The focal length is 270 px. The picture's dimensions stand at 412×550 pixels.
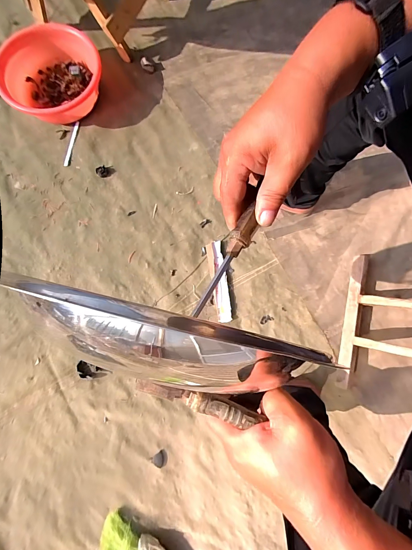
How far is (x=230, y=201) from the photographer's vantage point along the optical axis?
24.7 cm

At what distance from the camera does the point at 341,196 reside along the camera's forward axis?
719 millimetres

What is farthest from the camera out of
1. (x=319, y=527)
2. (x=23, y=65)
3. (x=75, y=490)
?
(x=23, y=65)

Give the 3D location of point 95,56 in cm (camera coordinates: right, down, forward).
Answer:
(-28.8, -57.1, 68.4)

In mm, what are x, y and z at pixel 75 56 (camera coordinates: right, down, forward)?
(-351, -592, 706)

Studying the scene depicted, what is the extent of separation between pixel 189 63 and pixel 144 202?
1.461ft

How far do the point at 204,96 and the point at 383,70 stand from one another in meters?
0.683

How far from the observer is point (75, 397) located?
2.326 feet

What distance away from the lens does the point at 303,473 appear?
0.661 feet

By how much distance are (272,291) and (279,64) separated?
65.9 cm

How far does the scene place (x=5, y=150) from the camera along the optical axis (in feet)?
2.338

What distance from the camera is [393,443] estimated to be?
25.45 inches

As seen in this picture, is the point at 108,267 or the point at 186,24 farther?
the point at 186,24

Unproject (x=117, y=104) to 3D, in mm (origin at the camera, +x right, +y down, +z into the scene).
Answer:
(-251, -484, 745)

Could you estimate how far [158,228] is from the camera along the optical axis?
27.84 inches

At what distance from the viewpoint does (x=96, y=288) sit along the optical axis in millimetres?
680

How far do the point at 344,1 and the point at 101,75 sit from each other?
0.732 metres

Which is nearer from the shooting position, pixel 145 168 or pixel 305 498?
pixel 305 498

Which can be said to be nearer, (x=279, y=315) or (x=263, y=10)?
(x=279, y=315)

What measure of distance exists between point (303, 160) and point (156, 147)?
0.619 metres

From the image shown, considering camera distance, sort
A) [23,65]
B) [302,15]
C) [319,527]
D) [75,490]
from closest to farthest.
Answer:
1. [319,527]
2. [75,490]
3. [23,65]
4. [302,15]

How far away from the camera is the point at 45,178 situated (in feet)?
2.331

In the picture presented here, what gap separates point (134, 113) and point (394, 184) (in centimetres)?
75.0
